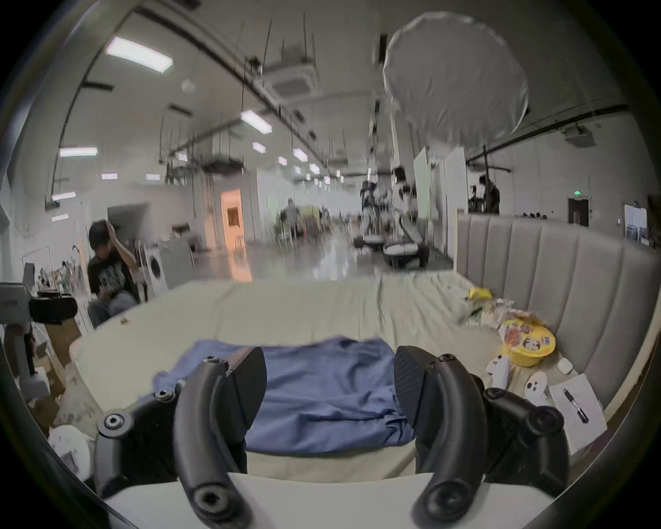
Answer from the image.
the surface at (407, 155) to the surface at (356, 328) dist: 6.2m.
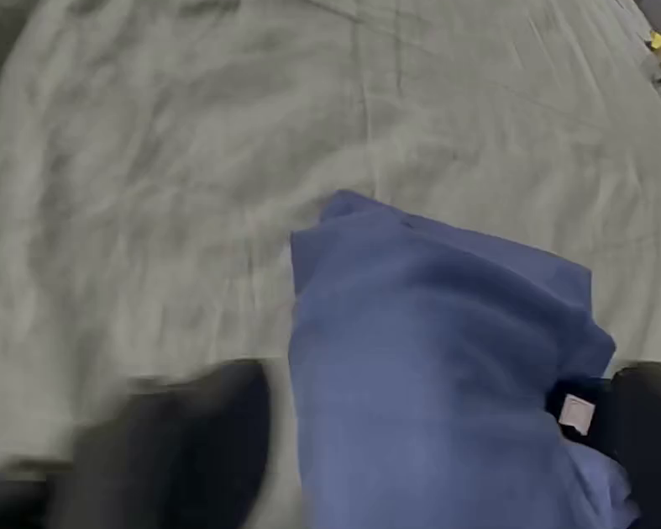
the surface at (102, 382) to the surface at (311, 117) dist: 0.2m.
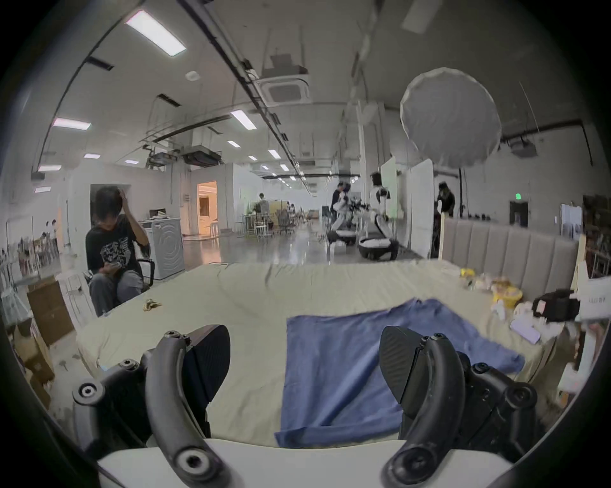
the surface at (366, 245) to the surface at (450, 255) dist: 2.0m.
